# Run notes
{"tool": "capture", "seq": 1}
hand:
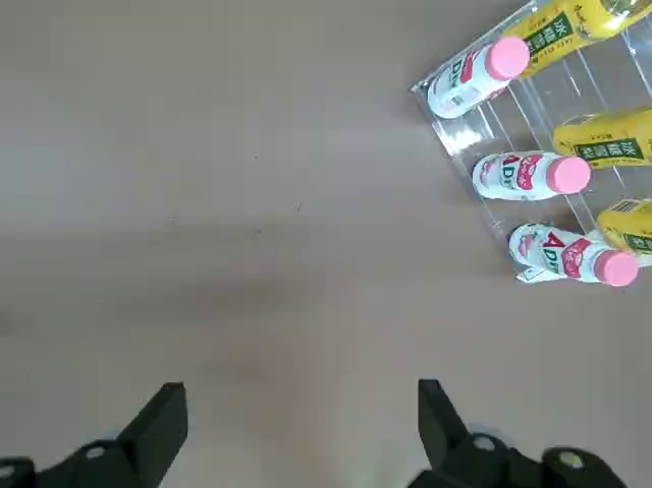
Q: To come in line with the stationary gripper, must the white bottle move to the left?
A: Yes
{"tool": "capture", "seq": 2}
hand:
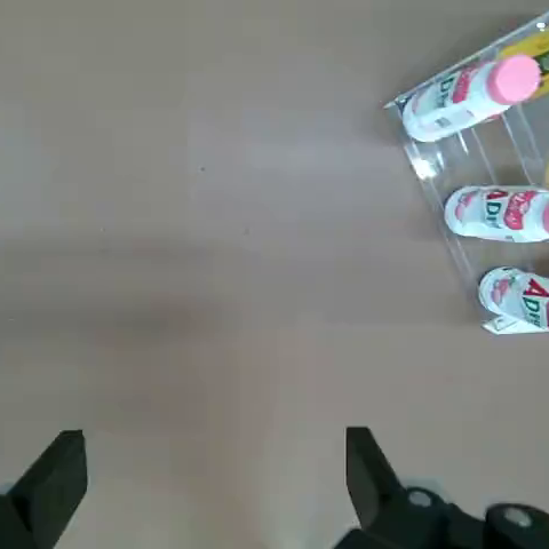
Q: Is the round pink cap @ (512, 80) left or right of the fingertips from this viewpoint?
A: Right
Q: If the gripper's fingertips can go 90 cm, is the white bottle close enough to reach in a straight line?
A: Yes
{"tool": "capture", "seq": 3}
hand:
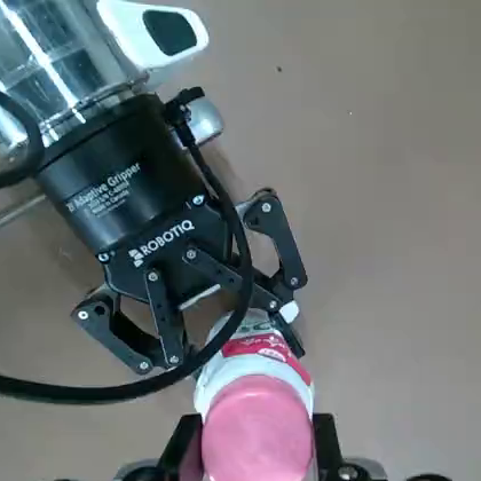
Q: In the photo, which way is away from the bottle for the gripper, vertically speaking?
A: Down
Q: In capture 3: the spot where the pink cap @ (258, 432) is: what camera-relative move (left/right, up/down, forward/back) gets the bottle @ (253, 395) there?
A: 0.2 cm right, 1.3 cm down and 0.2 cm back
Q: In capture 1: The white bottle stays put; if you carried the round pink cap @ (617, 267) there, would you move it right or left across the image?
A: Left
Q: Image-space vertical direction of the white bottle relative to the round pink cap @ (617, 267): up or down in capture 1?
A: Up
